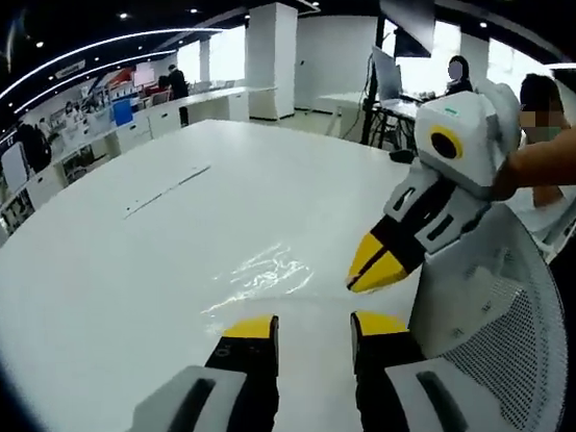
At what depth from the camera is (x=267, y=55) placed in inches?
136.21

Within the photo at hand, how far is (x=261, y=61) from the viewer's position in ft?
11.795

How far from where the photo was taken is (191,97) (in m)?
2.800

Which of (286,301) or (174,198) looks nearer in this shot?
(286,301)

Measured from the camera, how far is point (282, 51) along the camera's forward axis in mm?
3414

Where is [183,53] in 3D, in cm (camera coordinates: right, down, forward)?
(-321.6, -467.3, 461.4)

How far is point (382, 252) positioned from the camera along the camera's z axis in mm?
174

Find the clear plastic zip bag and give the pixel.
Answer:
[258,276]

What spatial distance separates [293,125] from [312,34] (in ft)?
7.867

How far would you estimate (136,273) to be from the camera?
304 millimetres

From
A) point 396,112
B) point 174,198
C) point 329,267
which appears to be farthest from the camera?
point 396,112

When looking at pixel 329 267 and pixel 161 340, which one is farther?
pixel 329 267

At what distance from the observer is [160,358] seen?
0.649 feet

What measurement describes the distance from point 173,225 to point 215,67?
6.007 metres

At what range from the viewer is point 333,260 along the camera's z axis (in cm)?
33.1

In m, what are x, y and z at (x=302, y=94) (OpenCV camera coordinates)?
(0.280, -2.815, 4.551)

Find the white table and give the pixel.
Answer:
[107,264]

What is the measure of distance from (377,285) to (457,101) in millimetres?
156

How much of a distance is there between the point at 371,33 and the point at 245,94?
2.885m
